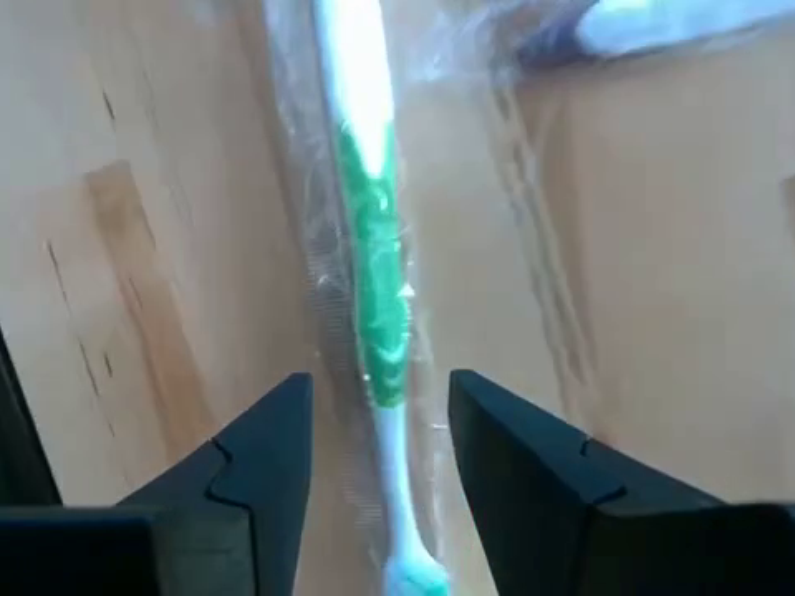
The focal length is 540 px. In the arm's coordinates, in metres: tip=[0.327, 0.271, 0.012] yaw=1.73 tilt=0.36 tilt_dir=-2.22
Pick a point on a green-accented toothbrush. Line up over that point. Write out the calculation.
Green-accented toothbrush: pixel (368, 283)
Spot straight below the gripper: (390, 388)
Error right in the image ≈ -0.004 m
Error up in the image ≈ 0.022 m
Image right, in the arm's axes = (cos(yaw), sin(yaw)) = (cos(1.73), sin(1.73)) = (-0.159, 0.987)
Image up, in the arm's axes = (-sin(yaw), cos(yaw)) = (-0.987, -0.159)
Move = error right × image right + error up × image up = -0.004 × (-0.159, 0.987) + 0.022 × (-0.987, -0.159) = (-0.021, -0.007) m
New position = tip + move = (0.327, 0.271) + (-0.021, -0.007) = (0.306, 0.264) m
Length of the move = √((-0.021)² + (-0.007)²) = 0.022 m
Lined up already (within 0.02 m)? 0.022 ≥ 0.02, so no
